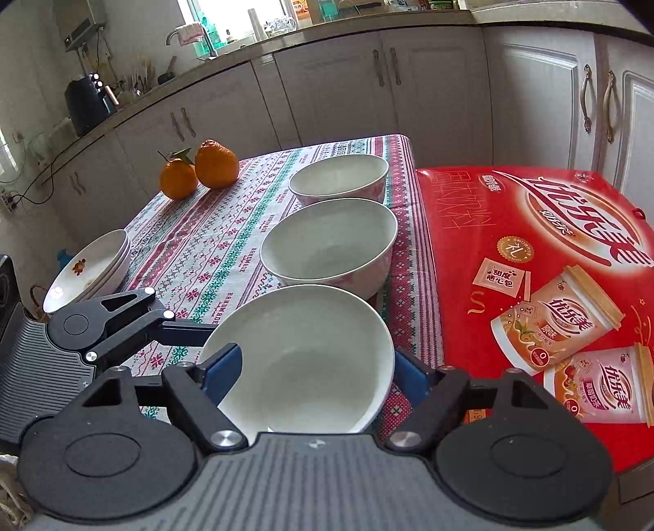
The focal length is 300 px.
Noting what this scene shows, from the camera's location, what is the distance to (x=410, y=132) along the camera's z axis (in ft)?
3.30

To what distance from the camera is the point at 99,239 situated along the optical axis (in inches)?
16.72

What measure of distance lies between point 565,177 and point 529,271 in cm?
23.8

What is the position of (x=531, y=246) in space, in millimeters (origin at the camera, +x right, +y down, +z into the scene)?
(216, -34, 249)

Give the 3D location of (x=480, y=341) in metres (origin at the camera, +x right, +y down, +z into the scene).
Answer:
(0.123, 0.046, 0.202)

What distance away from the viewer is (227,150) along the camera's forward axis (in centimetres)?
49.1

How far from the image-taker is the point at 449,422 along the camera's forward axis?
0.215 ft

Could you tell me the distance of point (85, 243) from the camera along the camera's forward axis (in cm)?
161.8

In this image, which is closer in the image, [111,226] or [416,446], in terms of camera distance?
[416,446]

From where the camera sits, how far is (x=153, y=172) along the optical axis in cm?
123.5

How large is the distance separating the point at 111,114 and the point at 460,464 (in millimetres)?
1725

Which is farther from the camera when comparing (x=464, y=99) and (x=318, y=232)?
(x=464, y=99)

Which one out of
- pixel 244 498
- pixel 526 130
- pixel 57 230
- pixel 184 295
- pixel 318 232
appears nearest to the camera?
pixel 244 498

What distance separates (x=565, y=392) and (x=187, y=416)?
0.748 feet

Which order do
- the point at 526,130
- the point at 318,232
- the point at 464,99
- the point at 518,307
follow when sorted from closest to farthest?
the point at 518,307
the point at 318,232
the point at 526,130
the point at 464,99

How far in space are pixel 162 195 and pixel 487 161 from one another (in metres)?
1.15

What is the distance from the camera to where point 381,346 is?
0.14 meters

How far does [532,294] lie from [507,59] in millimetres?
875

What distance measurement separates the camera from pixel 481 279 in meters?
0.24

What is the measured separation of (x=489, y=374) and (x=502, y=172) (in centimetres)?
31.5

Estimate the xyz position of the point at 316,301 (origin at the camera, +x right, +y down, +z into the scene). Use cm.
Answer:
(0.0, 1.2, 16.5)

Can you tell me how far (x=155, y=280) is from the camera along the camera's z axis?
354 millimetres
